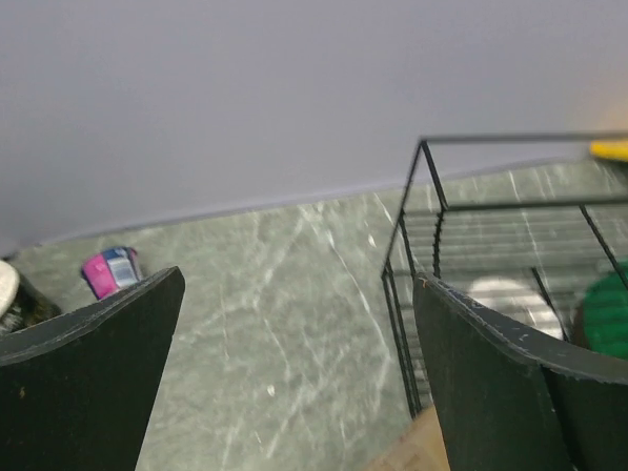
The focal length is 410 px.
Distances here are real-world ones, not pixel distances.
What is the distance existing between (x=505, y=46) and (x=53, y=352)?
569 mm

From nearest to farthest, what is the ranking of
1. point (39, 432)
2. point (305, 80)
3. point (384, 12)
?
point (39, 432), point (384, 12), point (305, 80)

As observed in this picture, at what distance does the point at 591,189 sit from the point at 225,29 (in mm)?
624

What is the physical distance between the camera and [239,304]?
54.1 centimetres

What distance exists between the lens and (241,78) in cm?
45.8

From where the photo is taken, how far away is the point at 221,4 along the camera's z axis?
0.389 metres

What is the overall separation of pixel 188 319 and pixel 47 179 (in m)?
0.248

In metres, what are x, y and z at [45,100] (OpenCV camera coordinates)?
(-0.282, -0.142, 0.426)

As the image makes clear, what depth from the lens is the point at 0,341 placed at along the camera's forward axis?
8.3 cm

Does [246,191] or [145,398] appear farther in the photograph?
[246,191]

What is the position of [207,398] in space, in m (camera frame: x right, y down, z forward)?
(-0.122, 0.187, 0.470)

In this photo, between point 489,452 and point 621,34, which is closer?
point 489,452

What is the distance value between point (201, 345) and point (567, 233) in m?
0.553

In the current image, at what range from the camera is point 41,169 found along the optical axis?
19.45 inches

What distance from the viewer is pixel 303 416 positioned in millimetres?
460

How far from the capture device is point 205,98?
0.470m

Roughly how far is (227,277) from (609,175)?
0.659 metres

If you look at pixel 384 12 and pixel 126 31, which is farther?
pixel 384 12

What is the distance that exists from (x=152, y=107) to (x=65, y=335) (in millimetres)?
433

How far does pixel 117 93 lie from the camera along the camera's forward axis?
0.439 m

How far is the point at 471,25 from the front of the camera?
0.467 m

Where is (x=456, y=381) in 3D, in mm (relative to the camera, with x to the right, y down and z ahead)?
(36, 37, 105)

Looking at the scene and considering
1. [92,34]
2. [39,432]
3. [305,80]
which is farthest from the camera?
[305,80]
